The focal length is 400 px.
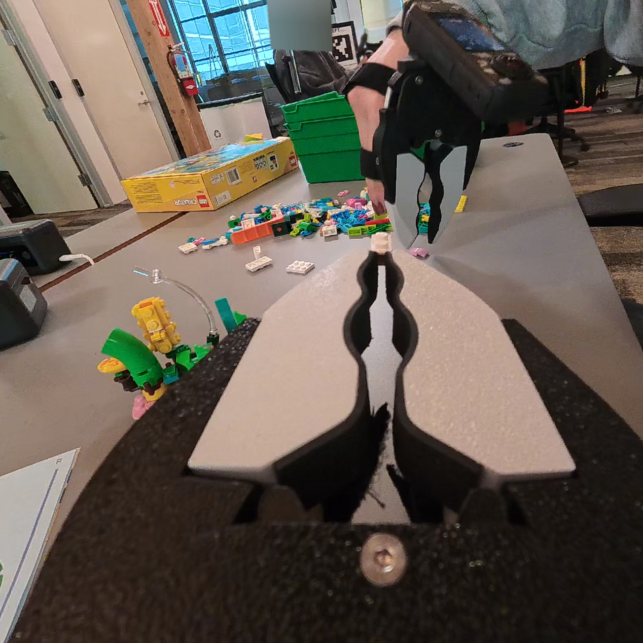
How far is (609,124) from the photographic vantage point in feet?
10.588

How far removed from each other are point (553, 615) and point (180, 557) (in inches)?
1.76

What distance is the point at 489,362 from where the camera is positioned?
80mm

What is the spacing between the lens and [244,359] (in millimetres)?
88

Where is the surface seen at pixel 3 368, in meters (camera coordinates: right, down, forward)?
(-0.251, 0.033, 0.370)

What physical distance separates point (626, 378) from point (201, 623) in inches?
8.86

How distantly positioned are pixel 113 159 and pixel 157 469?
5.229 m

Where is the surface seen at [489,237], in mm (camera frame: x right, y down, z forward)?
(166, -83, 361)

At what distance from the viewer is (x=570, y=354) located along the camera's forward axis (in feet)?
0.707

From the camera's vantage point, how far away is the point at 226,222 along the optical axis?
591mm

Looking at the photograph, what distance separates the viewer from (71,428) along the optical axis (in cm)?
28.2

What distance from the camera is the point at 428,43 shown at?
9.09 inches

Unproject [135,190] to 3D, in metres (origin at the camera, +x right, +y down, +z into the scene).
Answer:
(-0.312, -0.235, 0.725)

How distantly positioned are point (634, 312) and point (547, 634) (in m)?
0.446

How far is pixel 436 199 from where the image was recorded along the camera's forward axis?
33.1 cm

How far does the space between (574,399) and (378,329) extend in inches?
8.41

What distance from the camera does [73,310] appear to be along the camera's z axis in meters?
0.440
